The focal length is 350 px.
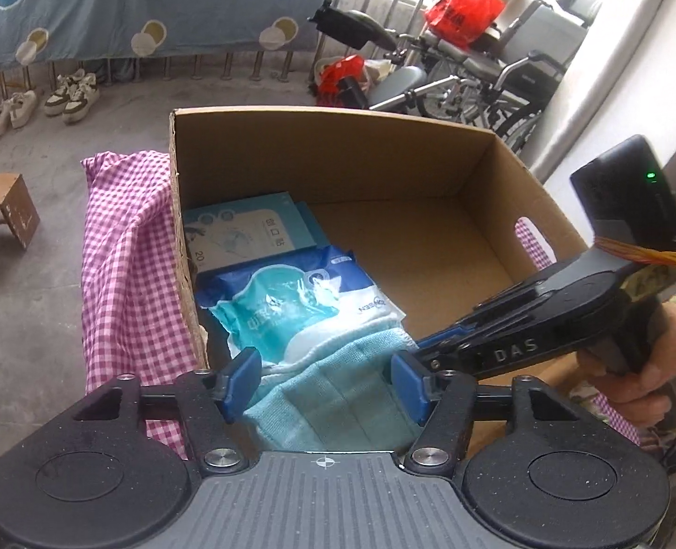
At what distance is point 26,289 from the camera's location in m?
0.59

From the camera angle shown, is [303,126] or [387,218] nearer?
[303,126]

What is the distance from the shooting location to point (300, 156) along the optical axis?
300 mm

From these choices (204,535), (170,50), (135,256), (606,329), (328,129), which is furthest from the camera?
(170,50)

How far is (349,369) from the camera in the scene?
21.7cm

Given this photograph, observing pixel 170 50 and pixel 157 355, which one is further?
pixel 170 50

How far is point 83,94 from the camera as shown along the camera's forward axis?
3.108 ft

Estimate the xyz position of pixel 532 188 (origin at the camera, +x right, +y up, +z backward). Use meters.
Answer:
(0.219, 0.096, -0.343)

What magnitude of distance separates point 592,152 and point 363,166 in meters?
0.89

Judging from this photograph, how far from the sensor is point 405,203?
0.41 m

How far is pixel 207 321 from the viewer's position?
21.8 cm

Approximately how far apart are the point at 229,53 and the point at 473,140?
1397 mm

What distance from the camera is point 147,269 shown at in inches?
10.21

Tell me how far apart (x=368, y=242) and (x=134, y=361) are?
240 mm

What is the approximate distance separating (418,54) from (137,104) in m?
1.18

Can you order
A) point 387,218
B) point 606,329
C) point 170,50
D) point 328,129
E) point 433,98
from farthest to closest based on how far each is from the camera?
point 170,50 > point 433,98 > point 387,218 > point 328,129 > point 606,329

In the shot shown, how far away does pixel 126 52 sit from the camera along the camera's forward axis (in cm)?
103.4

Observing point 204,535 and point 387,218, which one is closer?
point 204,535

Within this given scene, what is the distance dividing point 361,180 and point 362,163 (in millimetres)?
24

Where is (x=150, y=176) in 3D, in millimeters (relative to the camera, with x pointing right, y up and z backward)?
(-184, 97, -301)

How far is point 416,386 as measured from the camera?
0.325ft

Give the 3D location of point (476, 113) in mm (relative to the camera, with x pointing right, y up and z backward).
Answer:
(480, 551, -1050)

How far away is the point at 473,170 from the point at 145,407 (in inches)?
17.12
